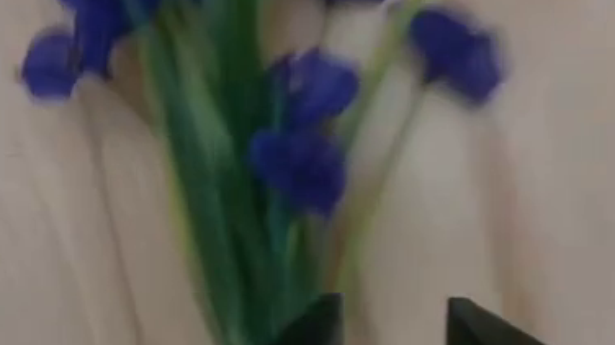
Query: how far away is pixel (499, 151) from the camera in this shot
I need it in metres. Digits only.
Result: 0.156
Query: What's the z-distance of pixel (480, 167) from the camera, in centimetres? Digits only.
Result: 15.6
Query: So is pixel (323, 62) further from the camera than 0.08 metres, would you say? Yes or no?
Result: yes
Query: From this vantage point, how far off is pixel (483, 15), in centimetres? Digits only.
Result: 15.8
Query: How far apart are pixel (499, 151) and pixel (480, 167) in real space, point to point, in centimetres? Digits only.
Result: 0.8
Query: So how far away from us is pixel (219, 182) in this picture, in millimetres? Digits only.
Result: 147
